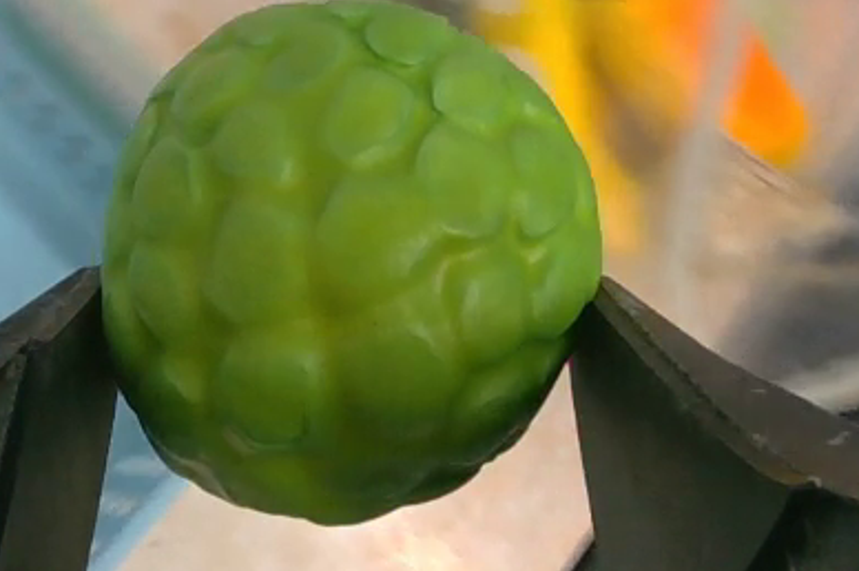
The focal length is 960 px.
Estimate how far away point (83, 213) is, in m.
0.350
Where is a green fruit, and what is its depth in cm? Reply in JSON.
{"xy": [355, 220], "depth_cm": 10.9}
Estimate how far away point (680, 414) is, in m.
0.097
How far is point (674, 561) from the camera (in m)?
0.099
